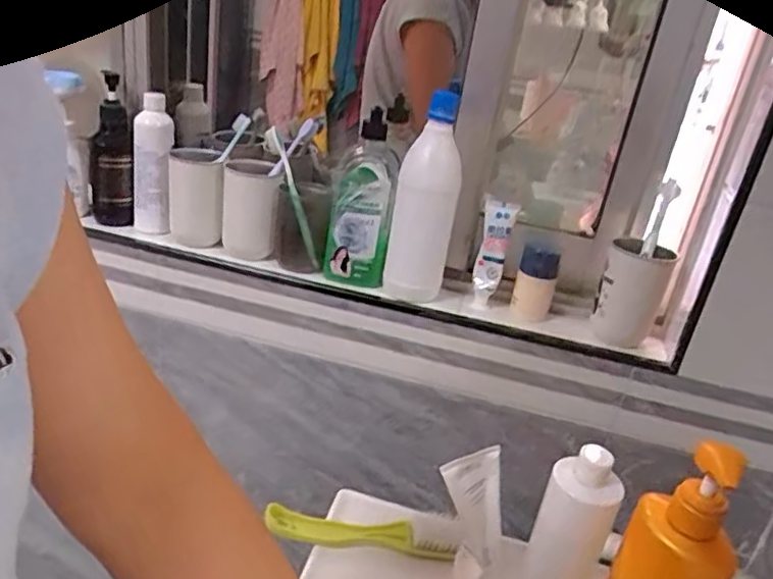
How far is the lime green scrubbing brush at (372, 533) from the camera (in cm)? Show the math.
Edges: (265, 521), (457, 545)
Actual size parallel to the image plane ≈ 20.1 cm
Size in pixels = √((457 − 265)² + (545 − 521)²) = 193 px
Focal length ≈ 650 px
Depth = focal length × actual size / size in pixels = 650 × 20.1 / 193 = 67.7 cm
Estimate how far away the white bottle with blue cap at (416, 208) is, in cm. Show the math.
Edges: (445, 89), (409, 302)
Actual size parallel to the image plane ≈ 27.1 cm
Size in pixels = √((445 − 409)² + (302 − 89)²) = 216 px
Depth = focal length × actual size / size in pixels = 650 × 27.1 / 216 = 81.6 cm
